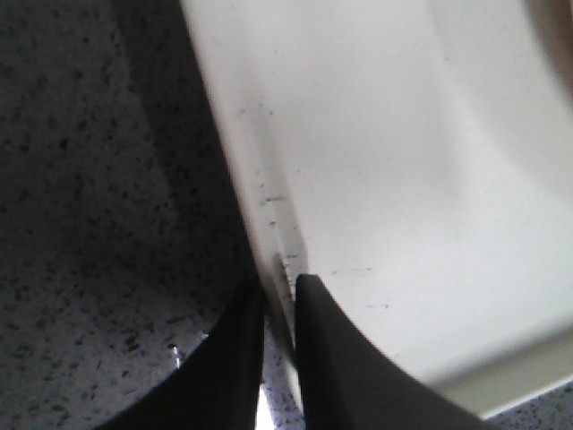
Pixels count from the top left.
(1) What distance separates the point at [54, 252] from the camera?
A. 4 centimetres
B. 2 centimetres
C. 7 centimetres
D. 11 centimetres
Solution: D. 11 centimetres
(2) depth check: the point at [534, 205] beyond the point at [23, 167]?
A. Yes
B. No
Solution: A. Yes
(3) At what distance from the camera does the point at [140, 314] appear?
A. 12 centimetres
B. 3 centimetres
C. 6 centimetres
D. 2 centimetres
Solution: A. 12 centimetres
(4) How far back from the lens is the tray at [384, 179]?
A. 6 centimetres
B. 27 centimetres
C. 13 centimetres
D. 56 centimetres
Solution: C. 13 centimetres
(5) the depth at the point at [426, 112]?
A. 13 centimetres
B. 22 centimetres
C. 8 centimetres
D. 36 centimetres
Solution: A. 13 centimetres
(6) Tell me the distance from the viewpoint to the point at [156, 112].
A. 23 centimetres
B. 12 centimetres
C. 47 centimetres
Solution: B. 12 centimetres
